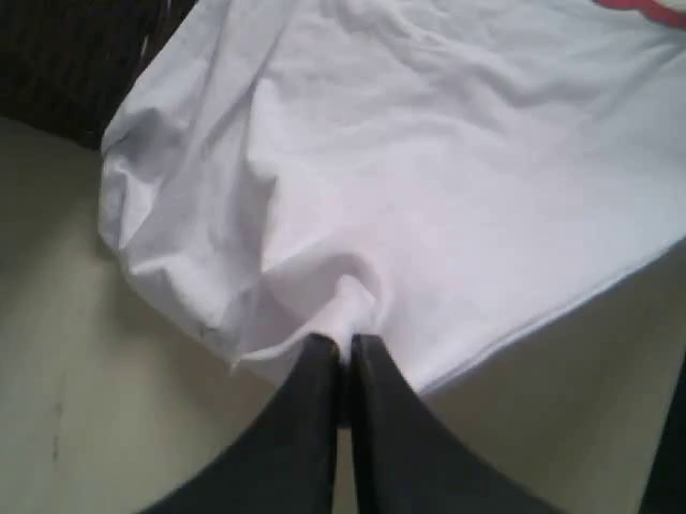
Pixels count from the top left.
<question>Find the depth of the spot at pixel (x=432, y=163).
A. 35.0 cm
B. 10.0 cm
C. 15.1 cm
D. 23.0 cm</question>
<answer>A</answer>
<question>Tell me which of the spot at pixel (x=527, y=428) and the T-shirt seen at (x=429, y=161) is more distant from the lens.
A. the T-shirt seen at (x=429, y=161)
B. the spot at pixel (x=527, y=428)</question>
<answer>A</answer>
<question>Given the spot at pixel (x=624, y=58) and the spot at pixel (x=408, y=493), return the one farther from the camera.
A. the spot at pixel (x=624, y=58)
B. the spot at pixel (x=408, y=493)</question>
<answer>A</answer>
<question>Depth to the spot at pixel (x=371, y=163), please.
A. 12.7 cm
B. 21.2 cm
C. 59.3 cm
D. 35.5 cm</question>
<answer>D</answer>
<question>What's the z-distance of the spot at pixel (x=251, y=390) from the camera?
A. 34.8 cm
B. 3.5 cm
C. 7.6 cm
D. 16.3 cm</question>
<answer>A</answer>
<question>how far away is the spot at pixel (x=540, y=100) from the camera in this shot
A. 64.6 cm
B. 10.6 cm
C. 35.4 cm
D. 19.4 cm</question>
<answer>C</answer>
